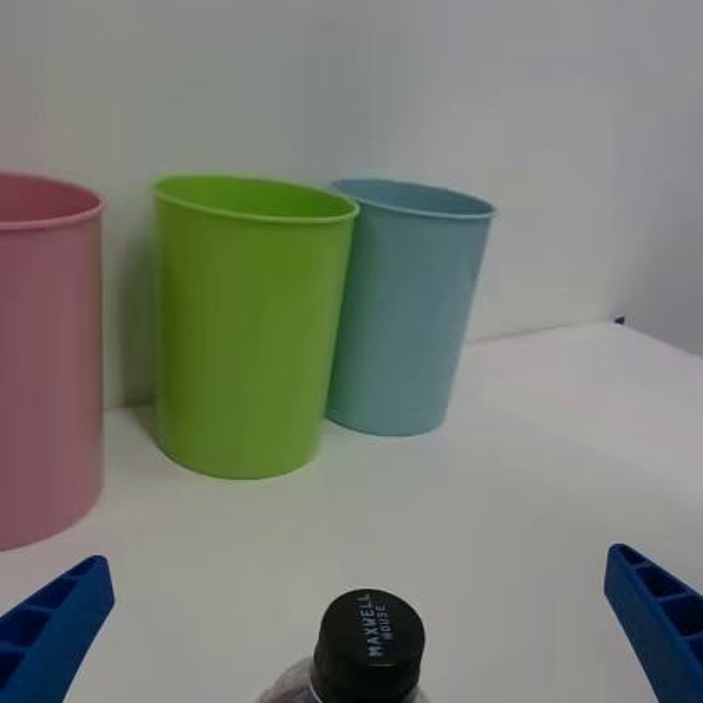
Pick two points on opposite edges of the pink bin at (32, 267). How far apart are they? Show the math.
True size ≈ 26.1 cm
Edge pixels: (34, 177), (34, 541)
Size in the image = 541 - 177 = 364 px
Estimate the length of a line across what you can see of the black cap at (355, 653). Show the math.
True size ≈ 2.8 cm
Edge pixels: (318, 646), (418, 666)
Size in the image = √((418 - 318)² + (666 - 646)²) = 102 px
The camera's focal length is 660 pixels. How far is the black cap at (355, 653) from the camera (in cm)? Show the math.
Depth = focal length · true size / size in the image = 660 · 2.8 / 102 = 18.1 cm
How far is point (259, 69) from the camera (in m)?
0.57
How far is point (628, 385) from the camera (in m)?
0.86
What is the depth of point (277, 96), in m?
0.59
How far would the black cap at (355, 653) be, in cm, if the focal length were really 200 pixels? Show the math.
Depth = focal length · true size / size in the image = 200 · 2.8 / 102 = 5.5 cm
